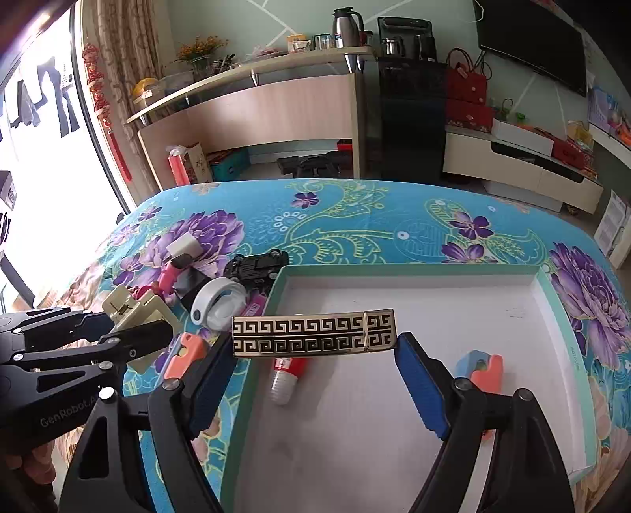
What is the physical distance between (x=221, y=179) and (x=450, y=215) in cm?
153.3

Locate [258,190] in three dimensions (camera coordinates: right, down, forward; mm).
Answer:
(-103, -150, 418)

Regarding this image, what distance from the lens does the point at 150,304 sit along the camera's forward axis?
0.420 ft

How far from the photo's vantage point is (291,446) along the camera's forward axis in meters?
0.14

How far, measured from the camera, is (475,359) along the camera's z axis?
147 millimetres

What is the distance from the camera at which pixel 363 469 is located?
123mm

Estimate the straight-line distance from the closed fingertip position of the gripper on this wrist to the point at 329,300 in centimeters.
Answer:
10.6

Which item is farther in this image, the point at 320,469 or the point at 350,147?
the point at 350,147

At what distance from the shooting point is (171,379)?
7.1cm

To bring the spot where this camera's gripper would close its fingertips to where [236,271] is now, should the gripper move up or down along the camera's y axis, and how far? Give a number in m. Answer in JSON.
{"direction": "up", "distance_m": 0.037}

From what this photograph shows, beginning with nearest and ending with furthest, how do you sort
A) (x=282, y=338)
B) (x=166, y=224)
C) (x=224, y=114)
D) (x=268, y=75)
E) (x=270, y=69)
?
(x=282, y=338)
(x=166, y=224)
(x=270, y=69)
(x=268, y=75)
(x=224, y=114)

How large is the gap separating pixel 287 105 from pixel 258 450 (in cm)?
151.5

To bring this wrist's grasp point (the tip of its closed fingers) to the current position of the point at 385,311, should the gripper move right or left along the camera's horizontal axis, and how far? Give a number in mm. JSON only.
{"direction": "right", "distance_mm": 34}

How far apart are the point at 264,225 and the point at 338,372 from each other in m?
0.23

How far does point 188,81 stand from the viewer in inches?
42.88

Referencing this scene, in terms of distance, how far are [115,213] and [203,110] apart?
1117mm

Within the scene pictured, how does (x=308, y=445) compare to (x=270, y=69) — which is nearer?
(x=308, y=445)

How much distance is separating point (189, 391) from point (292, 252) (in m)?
0.23

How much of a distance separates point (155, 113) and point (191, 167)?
0.56m

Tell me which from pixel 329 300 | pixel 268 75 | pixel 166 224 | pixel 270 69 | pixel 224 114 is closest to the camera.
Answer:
pixel 329 300

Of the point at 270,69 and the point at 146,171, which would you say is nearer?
the point at 270,69

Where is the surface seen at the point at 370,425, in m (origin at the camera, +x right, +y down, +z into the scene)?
(0.041, 0.111, 0.146)

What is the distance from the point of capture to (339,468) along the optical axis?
0.415ft

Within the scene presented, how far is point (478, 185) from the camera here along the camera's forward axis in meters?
1.18

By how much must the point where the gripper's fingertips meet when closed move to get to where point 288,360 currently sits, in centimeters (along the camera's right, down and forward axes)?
(-2.0, 3.1, 4.4)

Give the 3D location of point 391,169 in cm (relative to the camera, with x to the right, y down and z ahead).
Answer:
(40.9, -54.1, 115.7)

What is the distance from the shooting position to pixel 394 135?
1021 millimetres
